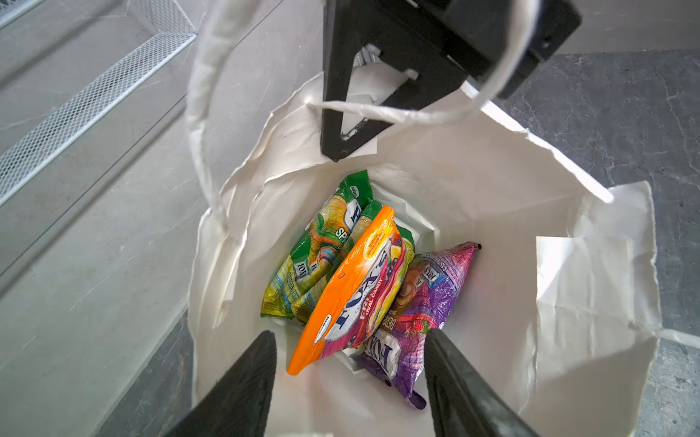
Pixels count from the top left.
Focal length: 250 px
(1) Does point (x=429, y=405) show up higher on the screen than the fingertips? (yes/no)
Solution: no
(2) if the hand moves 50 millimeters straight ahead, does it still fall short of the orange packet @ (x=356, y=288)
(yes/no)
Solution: yes
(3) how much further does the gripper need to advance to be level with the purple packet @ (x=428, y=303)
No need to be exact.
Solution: 0.09 meters
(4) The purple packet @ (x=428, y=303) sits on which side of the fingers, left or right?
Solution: right
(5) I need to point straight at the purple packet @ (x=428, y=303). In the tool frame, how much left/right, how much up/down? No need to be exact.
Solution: right by 0.07 meters; down by 0.07 meters
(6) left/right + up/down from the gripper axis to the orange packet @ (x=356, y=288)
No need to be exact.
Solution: right by 0.01 meters; down by 0.05 meters
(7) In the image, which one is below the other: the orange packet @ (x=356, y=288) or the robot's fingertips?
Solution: the robot's fingertips
